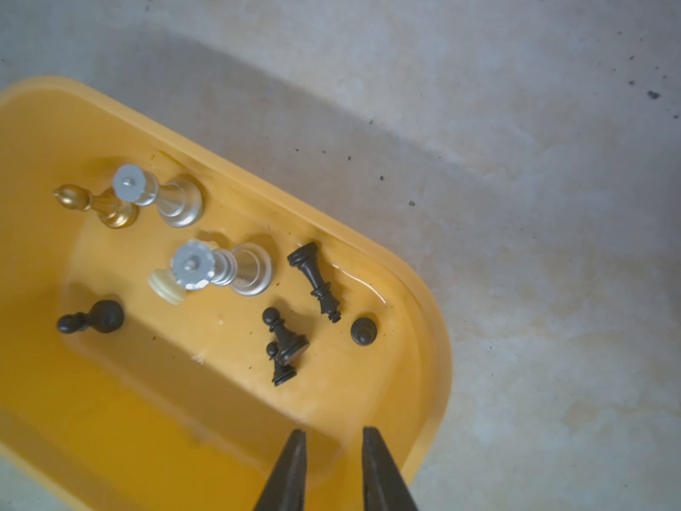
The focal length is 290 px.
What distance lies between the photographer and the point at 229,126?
0.622 feet

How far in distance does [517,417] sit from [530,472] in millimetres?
31

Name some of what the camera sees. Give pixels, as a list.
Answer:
- box (426, 367)

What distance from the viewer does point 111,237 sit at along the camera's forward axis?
0.19 m

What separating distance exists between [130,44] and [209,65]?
6.1cm

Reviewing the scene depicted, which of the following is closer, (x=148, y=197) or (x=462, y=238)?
(x=148, y=197)

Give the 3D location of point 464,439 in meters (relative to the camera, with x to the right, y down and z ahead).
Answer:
(0.075, 0.103, 0.169)

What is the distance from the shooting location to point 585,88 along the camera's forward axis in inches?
6.53

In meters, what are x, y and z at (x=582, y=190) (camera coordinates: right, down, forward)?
(0.136, -0.034, 0.165)

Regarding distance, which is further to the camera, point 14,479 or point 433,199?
point 14,479

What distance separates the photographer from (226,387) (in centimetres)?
18.4

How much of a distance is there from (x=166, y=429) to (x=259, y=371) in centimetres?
6.6

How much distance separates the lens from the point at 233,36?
191 mm

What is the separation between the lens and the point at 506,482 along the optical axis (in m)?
0.17

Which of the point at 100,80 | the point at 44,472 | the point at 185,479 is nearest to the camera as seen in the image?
the point at 44,472

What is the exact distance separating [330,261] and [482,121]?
117 mm

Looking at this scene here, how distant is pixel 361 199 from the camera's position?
0.18 meters

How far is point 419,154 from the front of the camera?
0.17 meters
